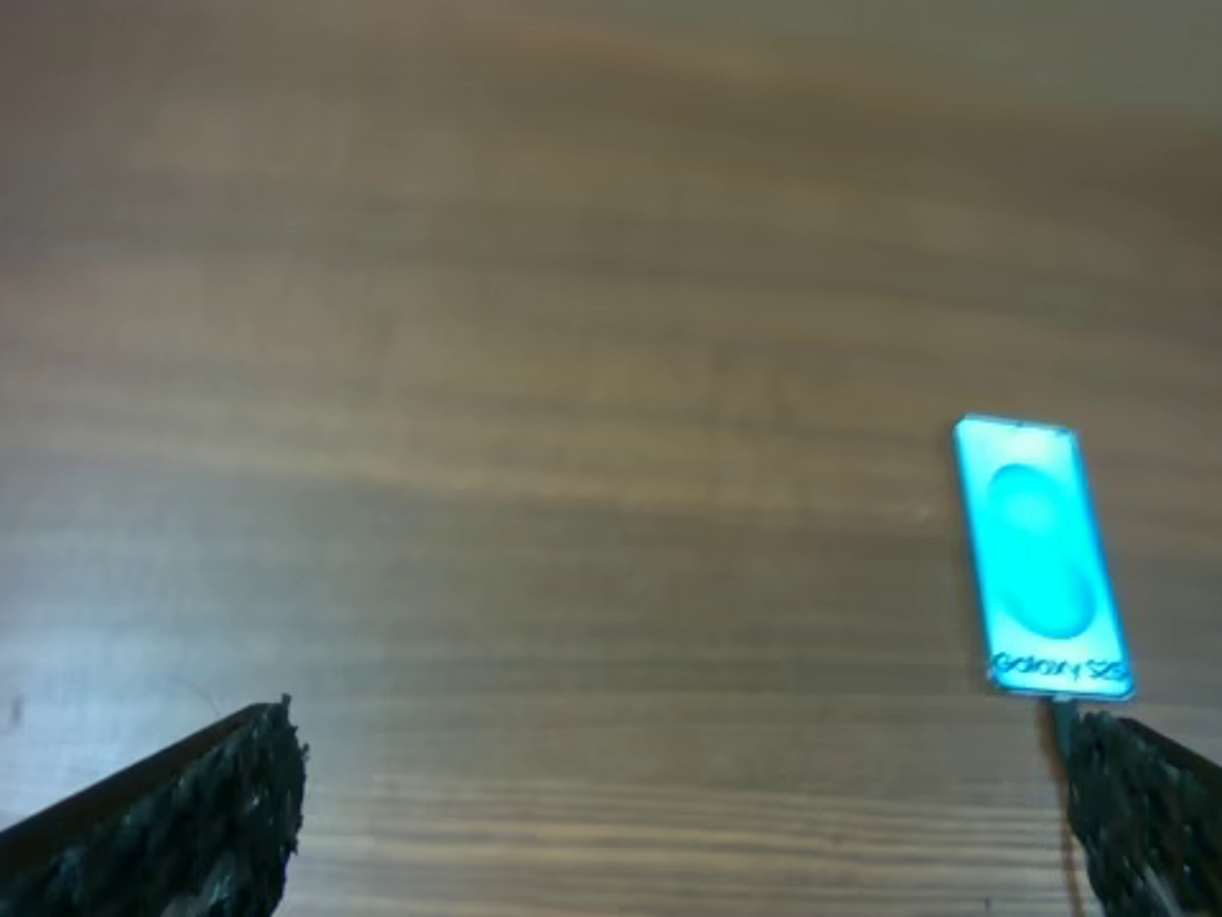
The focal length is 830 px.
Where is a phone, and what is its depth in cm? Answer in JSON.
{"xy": [1052, 632], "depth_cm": 38.3}
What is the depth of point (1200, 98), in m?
0.641
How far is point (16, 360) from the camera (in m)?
0.356
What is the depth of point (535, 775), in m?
0.313
